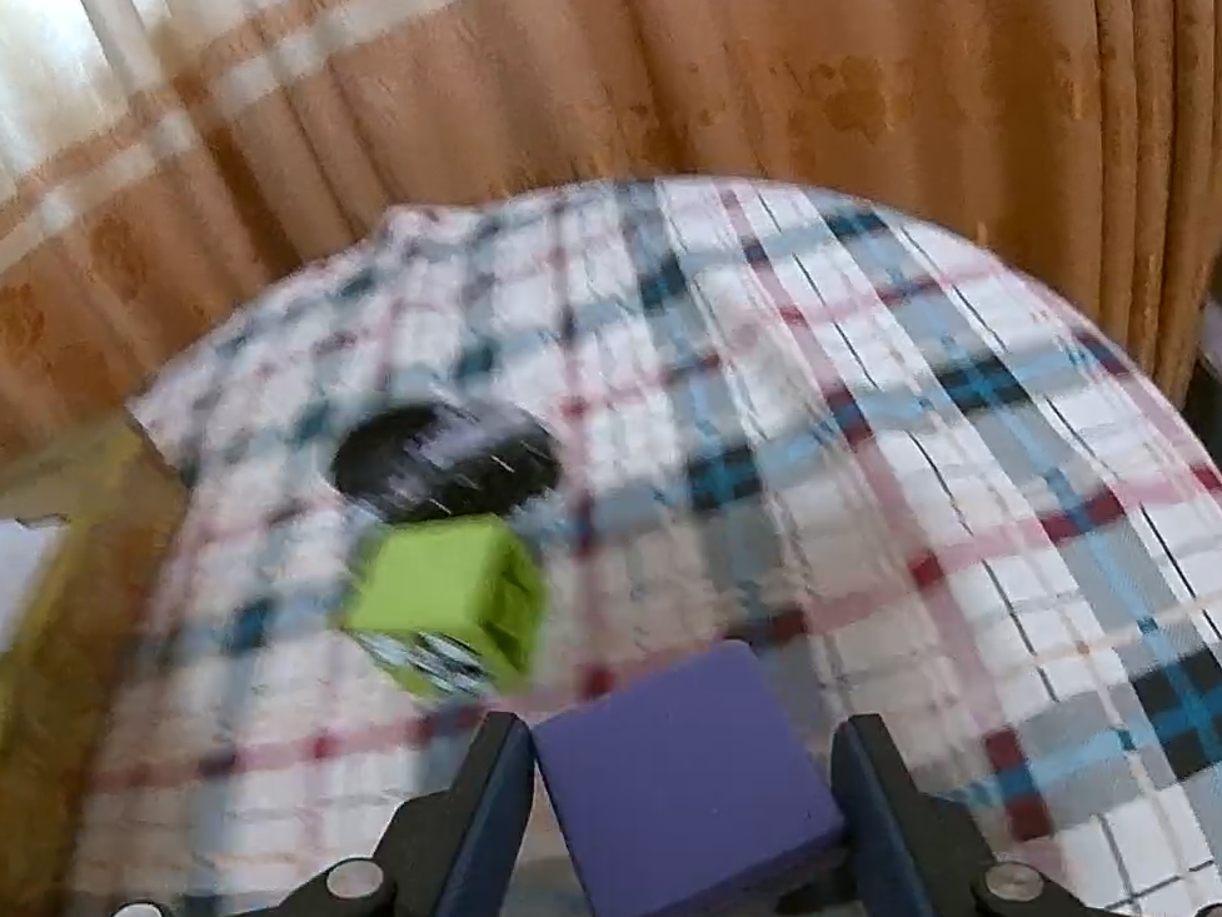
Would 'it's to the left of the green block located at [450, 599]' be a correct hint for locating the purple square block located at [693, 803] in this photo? no
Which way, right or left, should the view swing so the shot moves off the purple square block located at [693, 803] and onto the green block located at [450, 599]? left
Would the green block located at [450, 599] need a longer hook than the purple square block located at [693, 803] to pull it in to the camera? yes
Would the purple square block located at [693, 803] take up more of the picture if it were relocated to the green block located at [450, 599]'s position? no
